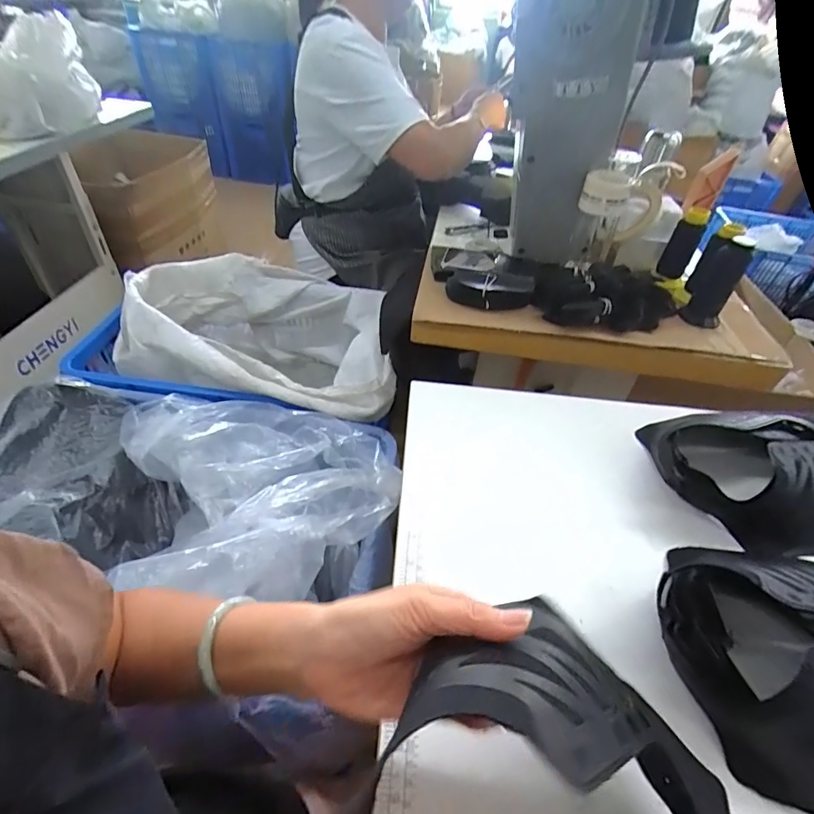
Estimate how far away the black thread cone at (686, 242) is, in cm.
76.0
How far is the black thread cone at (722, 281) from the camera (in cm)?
68.8
